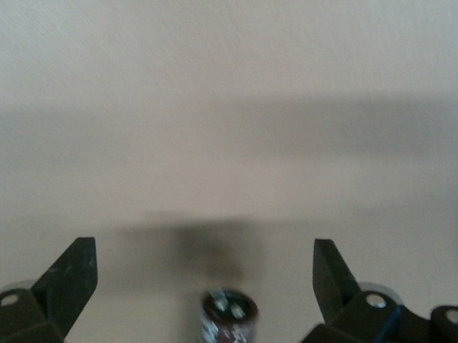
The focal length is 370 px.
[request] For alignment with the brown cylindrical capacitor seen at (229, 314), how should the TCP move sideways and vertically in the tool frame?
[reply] right 0.4 in and down 1.5 in
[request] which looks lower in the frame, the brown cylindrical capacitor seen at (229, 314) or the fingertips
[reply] the brown cylindrical capacitor seen at (229, 314)
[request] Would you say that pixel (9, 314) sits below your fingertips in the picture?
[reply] yes
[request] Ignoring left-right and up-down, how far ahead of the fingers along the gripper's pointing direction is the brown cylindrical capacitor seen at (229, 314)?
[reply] about 0.7 in
